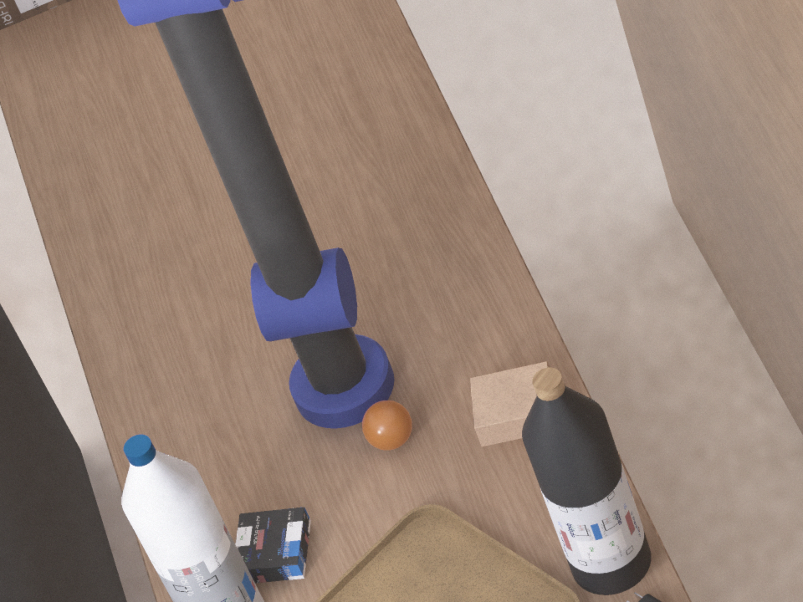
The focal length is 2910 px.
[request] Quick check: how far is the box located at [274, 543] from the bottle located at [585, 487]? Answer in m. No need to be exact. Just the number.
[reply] 0.4
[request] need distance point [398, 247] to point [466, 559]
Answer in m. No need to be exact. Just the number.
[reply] 0.5
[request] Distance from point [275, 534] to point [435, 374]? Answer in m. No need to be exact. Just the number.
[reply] 0.3
